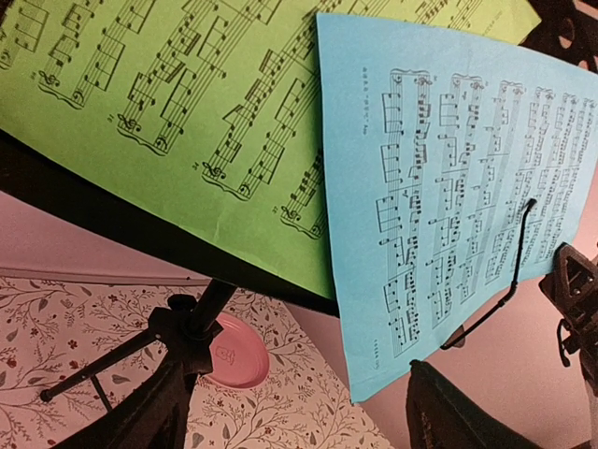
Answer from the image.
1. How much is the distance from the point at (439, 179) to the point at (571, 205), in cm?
Approximately 19.8 cm.
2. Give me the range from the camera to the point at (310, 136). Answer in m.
0.132 m from the camera.
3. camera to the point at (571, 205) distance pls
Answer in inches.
9.0 in, roughly.
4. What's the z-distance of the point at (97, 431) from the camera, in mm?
About 51 mm.
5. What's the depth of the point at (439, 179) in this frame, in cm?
16.4 cm from the camera.
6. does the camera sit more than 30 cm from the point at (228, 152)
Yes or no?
no
